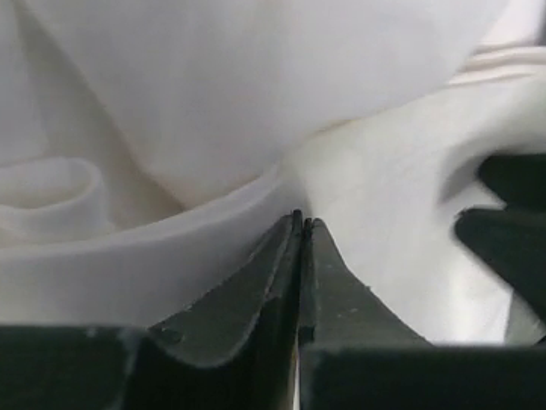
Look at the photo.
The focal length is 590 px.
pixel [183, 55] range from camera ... 0.122 meters.
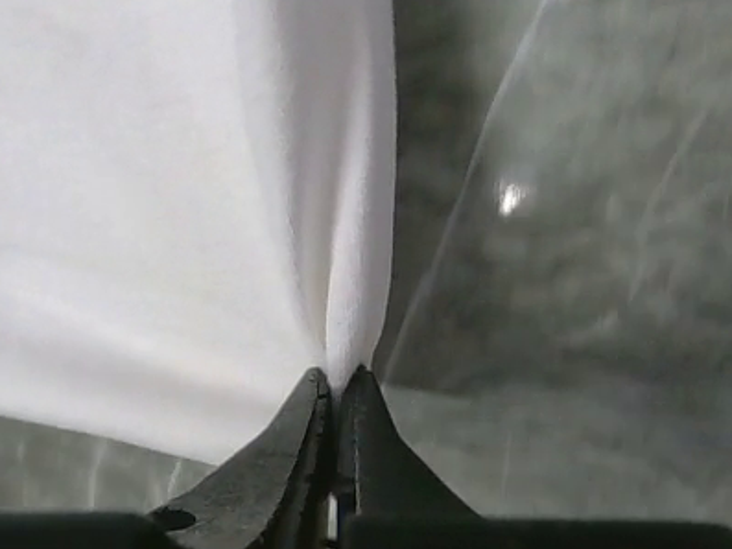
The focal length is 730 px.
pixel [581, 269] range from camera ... 0.144 meters.
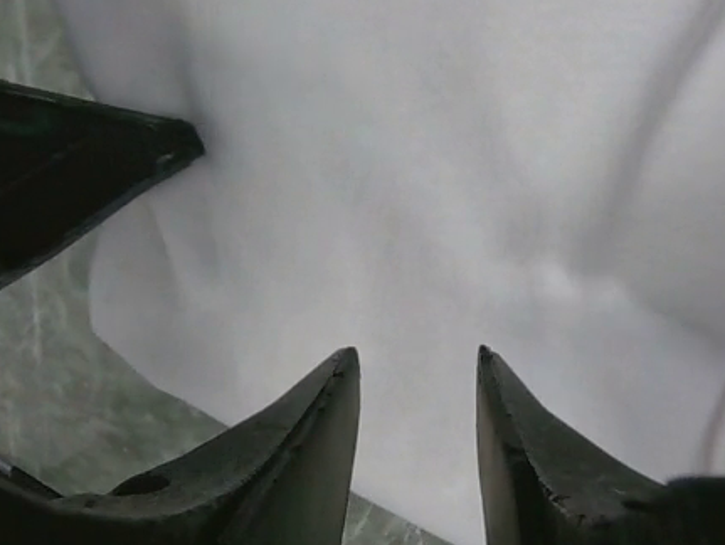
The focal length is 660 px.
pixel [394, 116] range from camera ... 0.194 meters.
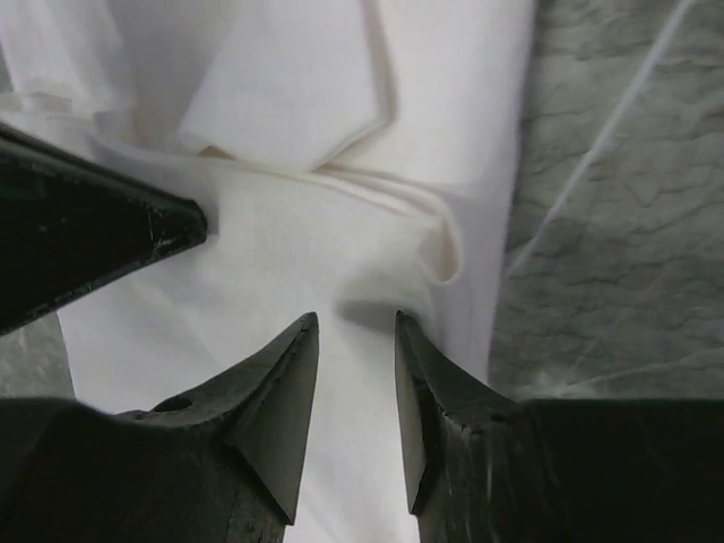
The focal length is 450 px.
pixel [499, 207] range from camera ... 0.133 meters.
